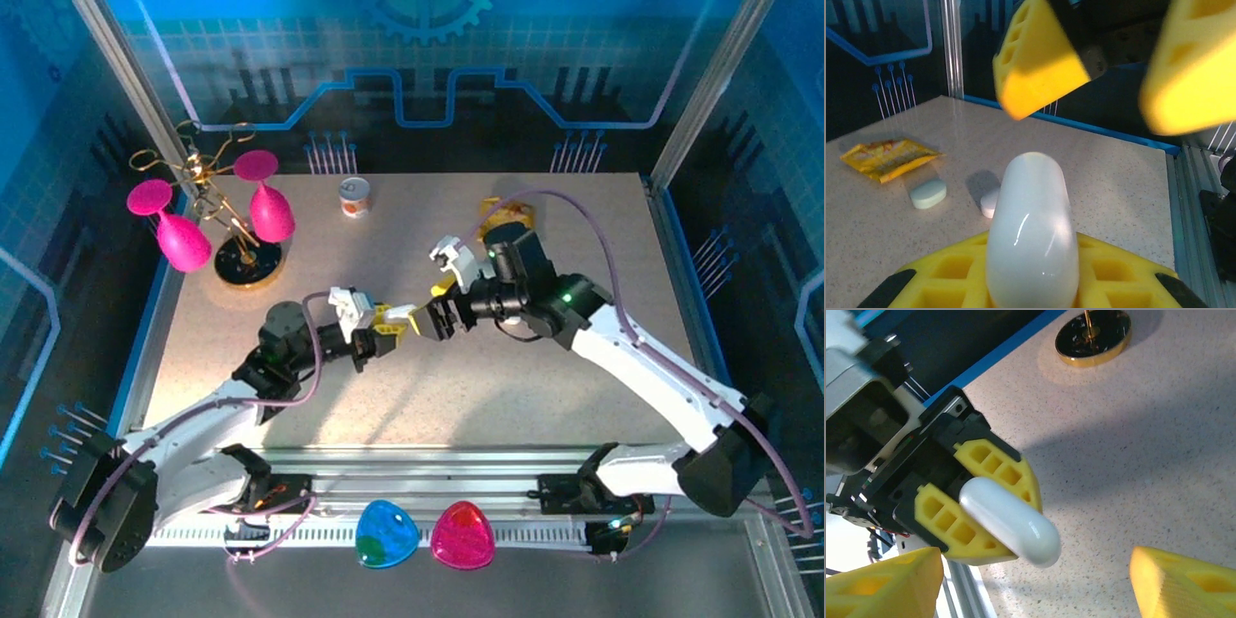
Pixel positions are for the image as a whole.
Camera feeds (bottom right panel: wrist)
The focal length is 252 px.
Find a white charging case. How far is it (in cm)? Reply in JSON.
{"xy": [1010, 524], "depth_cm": 11.3}
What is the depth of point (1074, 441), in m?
0.430
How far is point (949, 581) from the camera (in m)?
0.391
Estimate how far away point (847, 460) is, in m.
0.113
